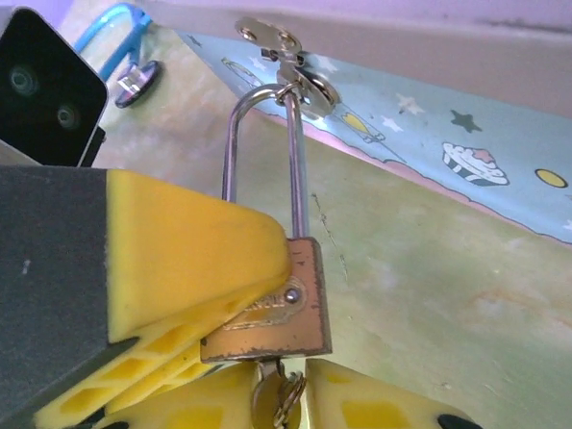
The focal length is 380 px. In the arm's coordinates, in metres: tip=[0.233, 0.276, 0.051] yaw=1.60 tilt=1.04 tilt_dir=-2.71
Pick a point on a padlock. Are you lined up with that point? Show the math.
Padlock: pixel (285, 324)
Spot straight below the gripper: (282, 378)
Error right in the picture ~ 0.011 m
Error up in the picture ~ 0.009 m
Picture right, in the arm's axes = (cos(yaw), sin(yaw)) = (cos(1.60), sin(1.60)) = (-0.029, 1.000)
Picture up, in the arm's axes = (-sin(yaw), cos(yaw)) = (-1.000, -0.029)
Move = error right * picture right + error up * picture up = 0.011 * (-0.029, 1.000) + 0.009 * (-1.000, -0.029) = (-0.009, 0.011) m
Goal = tip + move = (0.233, 0.276) + (-0.009, 0.011) = (0.224, 0.287) m
Distance to move = sqrt((-0.009)**2 + 0.011**2) = 0.014 m
Lined up (within 0.02 m)? 0.014 < 0.02, so yes
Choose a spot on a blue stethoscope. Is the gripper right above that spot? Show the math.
Blue stethoscope: pixel (136, 79)
Spot straight below the gripper: (282, 378)
Error right in the picture ~ -0.136 m
Error up in the picture ~ 0.219 m
Picture right, in the arm's axes = (cos(yaw), sin(yaw)) = (cos(1.60), sin(1.60)) = (-0.029, 1.000)
Picture up, in the arm's axes = (-sin(yaw), cos(yaw)) = (-1.000, -0.029)
Move = error right * picture right + error up * picture up = -0.136 * (-0.029, 1.000) + 0.219 * (-1.000, -0.029) = (-0.215, -0.142) m
Goal = tip + move = (0.233, 0.276) + (-0.215, -0.142) = (0.018, 0.134) m
Distance to move = sqrt((-0.215)**2 + (-0.142)**2) = 0.258 m
Lined up (within 0.02 m)? 0.258 >= 0.02, so no
